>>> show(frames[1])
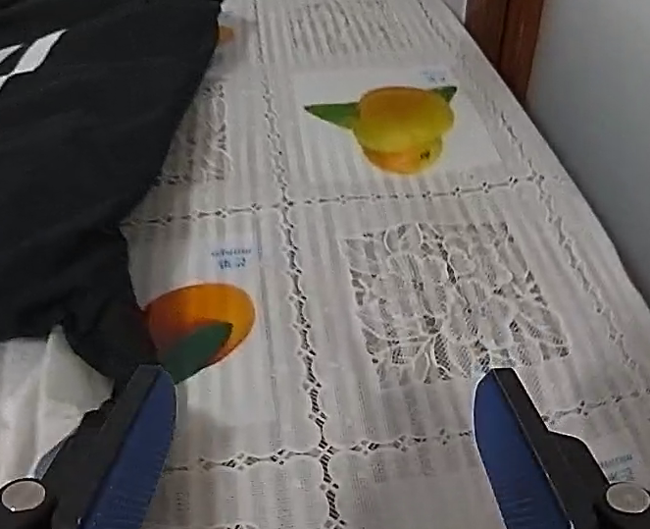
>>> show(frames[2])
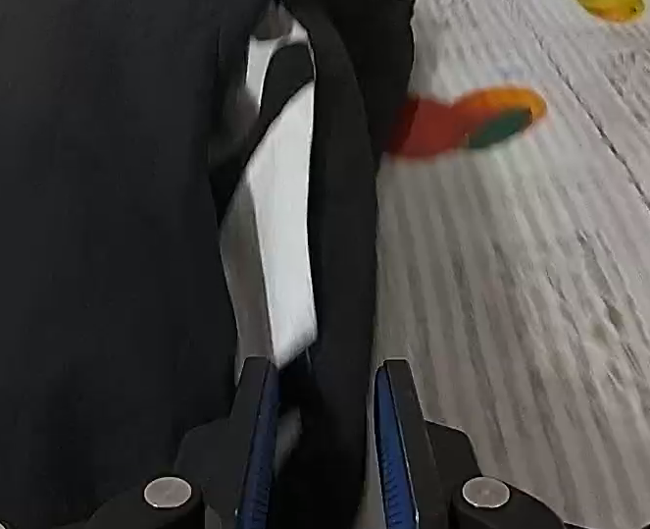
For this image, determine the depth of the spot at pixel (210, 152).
18.3 cm
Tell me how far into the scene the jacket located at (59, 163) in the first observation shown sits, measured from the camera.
25.1 cm
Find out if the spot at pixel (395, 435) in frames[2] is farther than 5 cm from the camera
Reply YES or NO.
YES
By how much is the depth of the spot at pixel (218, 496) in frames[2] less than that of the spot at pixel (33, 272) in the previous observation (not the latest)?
13.0 cm
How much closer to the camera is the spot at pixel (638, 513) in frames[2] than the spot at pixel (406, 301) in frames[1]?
10.3 cm
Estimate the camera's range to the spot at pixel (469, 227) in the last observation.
21.2 cm
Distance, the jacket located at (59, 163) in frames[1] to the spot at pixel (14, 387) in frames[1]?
11.1 cm
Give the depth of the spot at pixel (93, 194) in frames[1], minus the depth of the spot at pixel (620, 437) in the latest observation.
9.4 cm
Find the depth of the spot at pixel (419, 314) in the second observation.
19.0 cm
